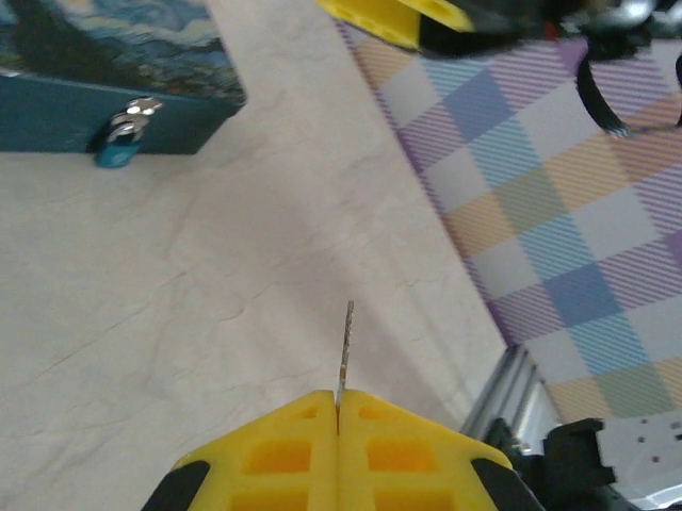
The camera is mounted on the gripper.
Question: Swinging the camera left or right would put the tin seen at (x=97, y=53) closer to the centre of view. Which is it?
Answer: left

Question: Suppose the photo fades out column by column, beginning on the right. Is the tin seen at (x=97, y=53) gone before the middle of the picture?
Answer: no

Question: If you counted objects on each side of the photo's vertical midline, which side's count, right or left, would include the padlock seen at (x=120, y=143)?
Answer: left

